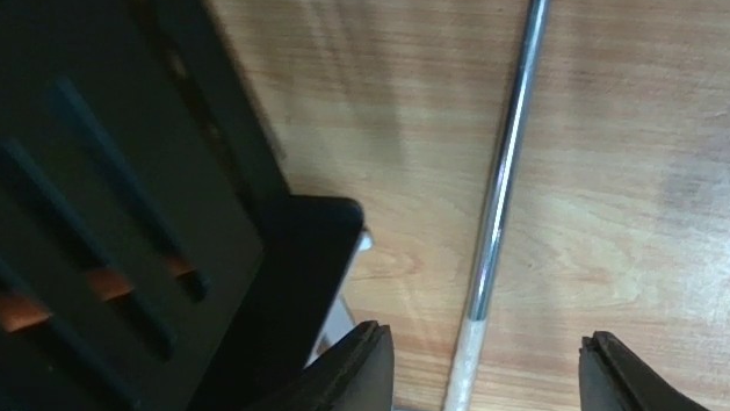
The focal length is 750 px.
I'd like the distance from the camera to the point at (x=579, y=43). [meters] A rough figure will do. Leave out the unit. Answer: 0.13
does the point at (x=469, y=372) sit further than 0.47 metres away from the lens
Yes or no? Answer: no
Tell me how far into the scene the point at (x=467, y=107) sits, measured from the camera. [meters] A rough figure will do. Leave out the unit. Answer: 0.15
